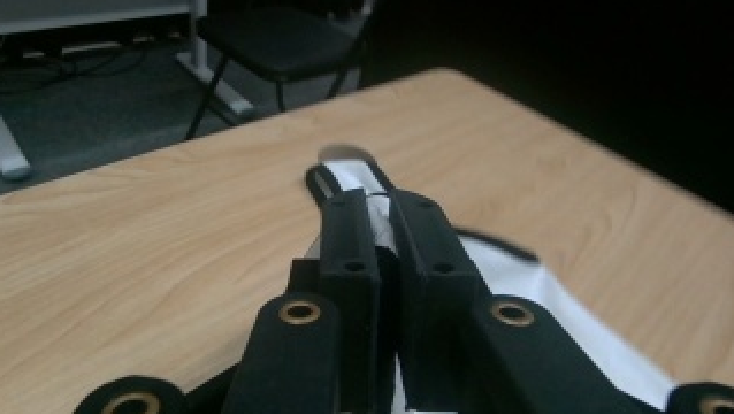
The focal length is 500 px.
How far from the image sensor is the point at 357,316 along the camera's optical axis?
0.077 meters

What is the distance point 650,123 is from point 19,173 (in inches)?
56.92

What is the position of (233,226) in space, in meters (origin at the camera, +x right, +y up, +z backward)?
(-0.090, -0.013, -0.329)

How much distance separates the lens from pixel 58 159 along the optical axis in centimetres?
137.4

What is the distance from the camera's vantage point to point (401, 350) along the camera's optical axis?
8.5 centimetres

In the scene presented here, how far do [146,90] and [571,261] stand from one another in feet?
5.680

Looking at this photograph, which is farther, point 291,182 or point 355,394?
point 291,182

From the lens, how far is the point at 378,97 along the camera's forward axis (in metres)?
0.513

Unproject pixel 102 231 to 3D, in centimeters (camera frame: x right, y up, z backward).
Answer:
(-16.6, -1.5, -30.1)

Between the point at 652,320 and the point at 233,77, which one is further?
the point at 233,77

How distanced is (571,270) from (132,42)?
2.072 m

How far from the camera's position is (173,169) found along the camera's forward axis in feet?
1.182

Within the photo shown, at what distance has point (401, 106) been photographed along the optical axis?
50.8cm

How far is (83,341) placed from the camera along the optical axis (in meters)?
0.243

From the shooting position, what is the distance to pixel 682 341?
1.097ft

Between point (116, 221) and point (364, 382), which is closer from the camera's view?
point (364, 382)

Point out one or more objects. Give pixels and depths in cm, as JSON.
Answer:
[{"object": "black-edged strap", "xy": [346, 175], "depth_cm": 37.1}]

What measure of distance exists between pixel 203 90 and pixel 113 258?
1668mm
